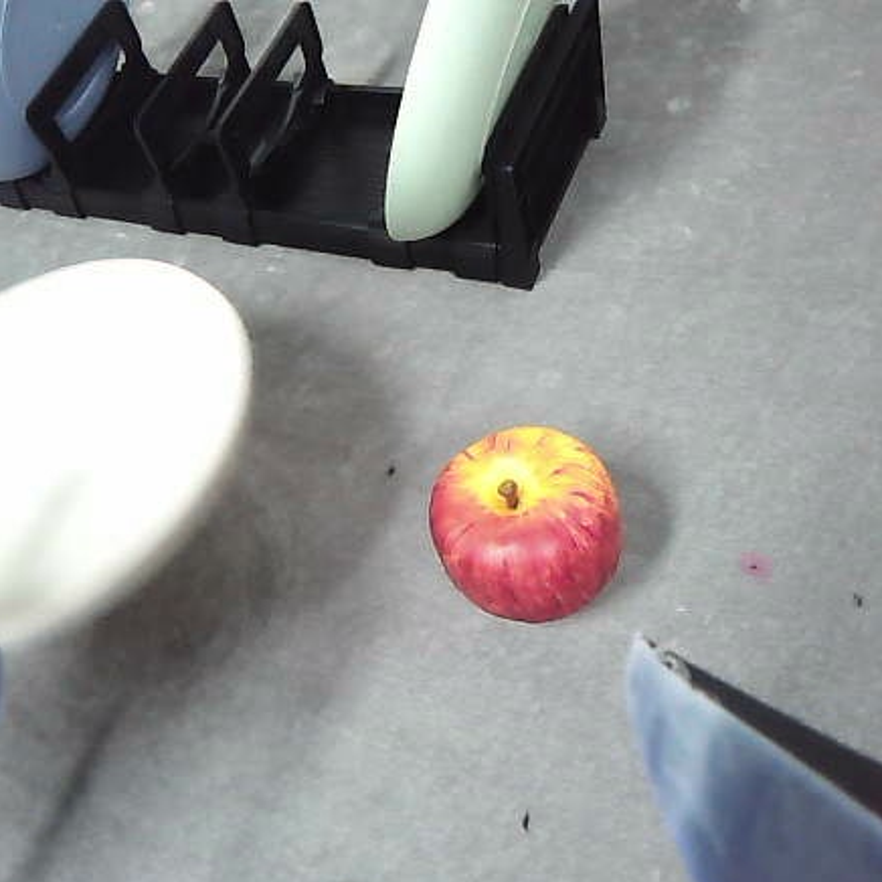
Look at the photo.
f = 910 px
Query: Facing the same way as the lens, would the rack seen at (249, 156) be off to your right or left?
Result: left
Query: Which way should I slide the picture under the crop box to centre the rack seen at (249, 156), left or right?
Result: right
